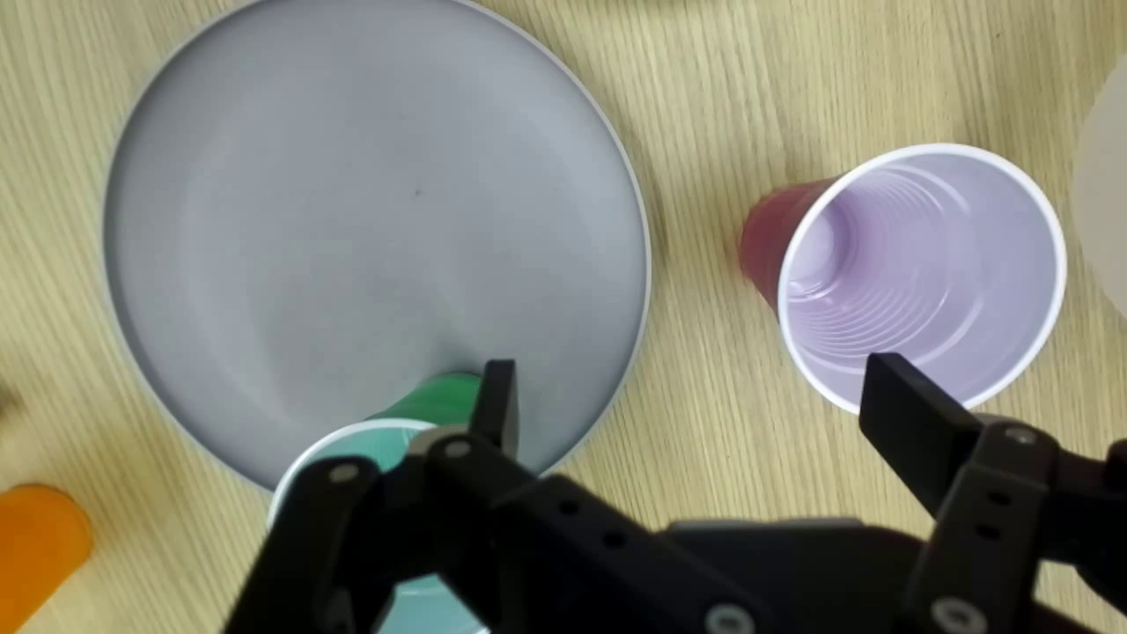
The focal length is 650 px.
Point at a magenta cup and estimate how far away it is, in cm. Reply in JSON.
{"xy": [902, 254], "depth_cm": 27.6}
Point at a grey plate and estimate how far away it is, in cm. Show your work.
Pixel: (373, 227)
Endpoints: (105, 254), (645, 220)
Apparent size = sqrt((645 - 105)^2 + (254 - 220)^2) = 541 px
Actual size ≈ 26.7 cm
Distance = focal length * actual size / apparent size = 650 * 26.7 / 541 = 32.1 cm
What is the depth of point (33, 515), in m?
0.33
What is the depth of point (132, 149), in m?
0.31
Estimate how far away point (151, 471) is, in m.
0.35
